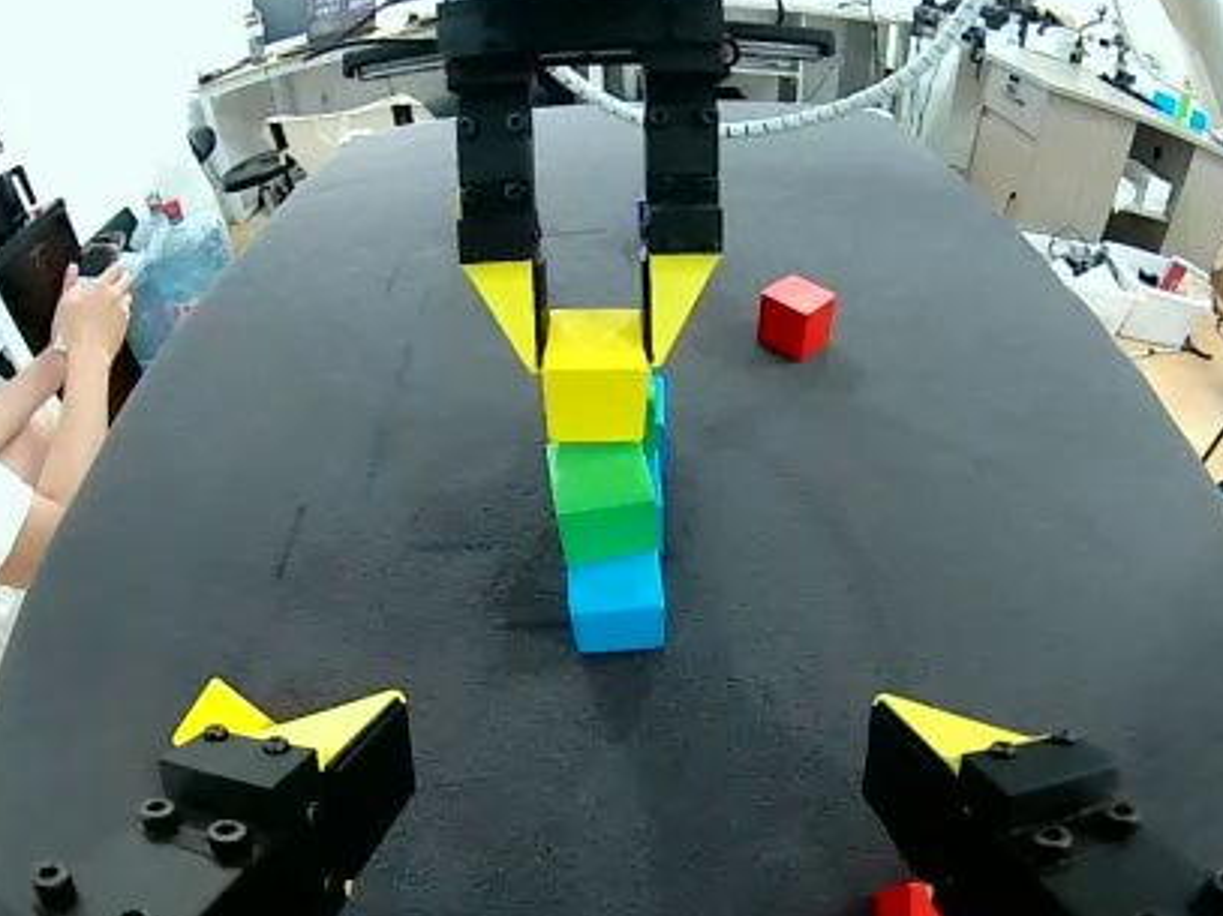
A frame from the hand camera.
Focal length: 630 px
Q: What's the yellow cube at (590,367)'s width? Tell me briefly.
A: Something like 0.031m.
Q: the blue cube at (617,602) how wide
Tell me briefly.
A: Roughly 0.029m.
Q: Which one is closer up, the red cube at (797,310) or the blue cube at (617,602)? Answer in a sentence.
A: The blue cube is closest.
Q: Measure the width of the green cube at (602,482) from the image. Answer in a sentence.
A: That'd be about 0.030m.
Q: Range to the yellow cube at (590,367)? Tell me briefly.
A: Close to 0.180m.
